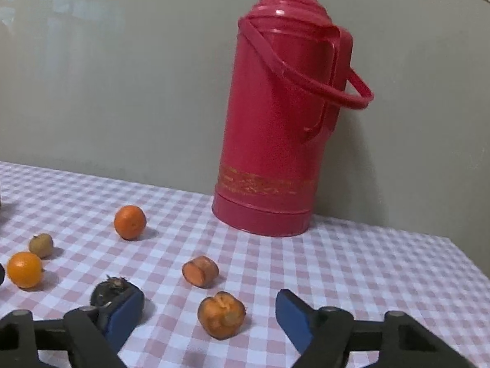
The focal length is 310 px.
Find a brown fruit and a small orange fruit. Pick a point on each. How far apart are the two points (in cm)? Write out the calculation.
Brown fruit: at (221, 315), depth ~ 21.6 cm
Small orange fruit: at (129, 219), depth ~ 33.5 cm
Difference in the image plane ~ 12.1 cm
Depth difference = 33.5 - 21.6 = 11.9 cm
Total distance = sqrt(difference in the image plane**2 + depth difference**2) = sqrt(12.1**2 + 11.9**2) = 17.0 cm
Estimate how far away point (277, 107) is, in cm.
34.4
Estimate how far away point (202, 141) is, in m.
0.528
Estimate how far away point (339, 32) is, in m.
0.276
